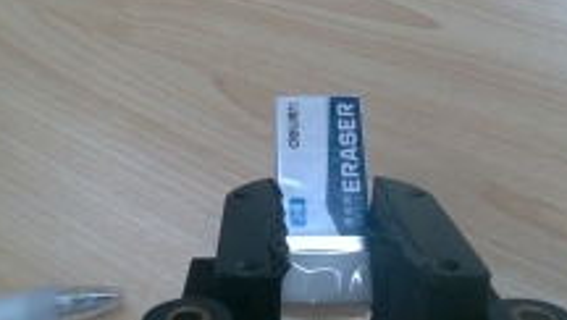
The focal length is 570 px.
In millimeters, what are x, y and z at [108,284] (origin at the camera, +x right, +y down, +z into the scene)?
(-48, 34, 155)

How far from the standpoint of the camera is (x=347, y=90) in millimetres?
183

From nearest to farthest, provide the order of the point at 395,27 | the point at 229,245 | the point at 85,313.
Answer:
1. the point at 229,245
2. the point at 85,313
3. the point at 395,27

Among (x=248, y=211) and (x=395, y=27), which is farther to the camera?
(x=395, y=27)

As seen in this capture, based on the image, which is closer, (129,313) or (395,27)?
(129,313)

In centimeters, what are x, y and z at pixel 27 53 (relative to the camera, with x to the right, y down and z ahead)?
(-9.2, -3.8, 20.5)

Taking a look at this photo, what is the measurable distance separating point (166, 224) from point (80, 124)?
5.0 cm

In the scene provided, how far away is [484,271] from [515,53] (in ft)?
0.427

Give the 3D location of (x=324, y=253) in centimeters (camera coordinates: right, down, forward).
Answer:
(0.6, 1.5, 9.0)

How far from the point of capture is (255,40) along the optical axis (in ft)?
0.649

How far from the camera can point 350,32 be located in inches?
7.70

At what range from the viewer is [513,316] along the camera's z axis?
0.070m

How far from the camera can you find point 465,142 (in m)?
0.169

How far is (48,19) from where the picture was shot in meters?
0.213

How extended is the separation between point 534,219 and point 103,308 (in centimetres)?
11.7

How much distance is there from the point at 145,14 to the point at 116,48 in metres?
0.018

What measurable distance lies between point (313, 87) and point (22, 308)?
0.349ft

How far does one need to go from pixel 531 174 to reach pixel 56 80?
15.5cm

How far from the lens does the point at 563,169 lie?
0.161 m

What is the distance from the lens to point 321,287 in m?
0.089

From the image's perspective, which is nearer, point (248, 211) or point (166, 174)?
point (248, 211)

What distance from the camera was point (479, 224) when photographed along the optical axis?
0.154 metres

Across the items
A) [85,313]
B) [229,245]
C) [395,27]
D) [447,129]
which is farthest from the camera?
[395,27]
